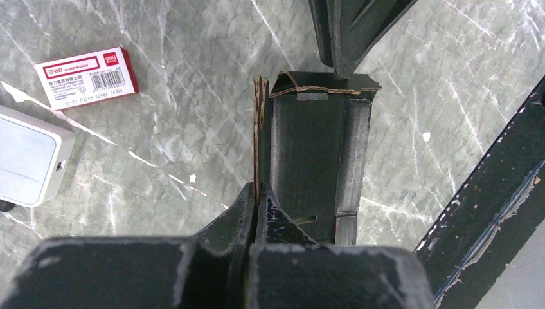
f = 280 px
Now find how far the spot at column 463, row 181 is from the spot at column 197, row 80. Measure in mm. 303 mm
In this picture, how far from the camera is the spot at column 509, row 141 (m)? 0.303 m
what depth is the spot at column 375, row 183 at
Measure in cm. 29.4 cm
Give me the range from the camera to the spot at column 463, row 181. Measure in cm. 30.7 cm
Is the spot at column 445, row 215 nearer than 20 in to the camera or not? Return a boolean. true
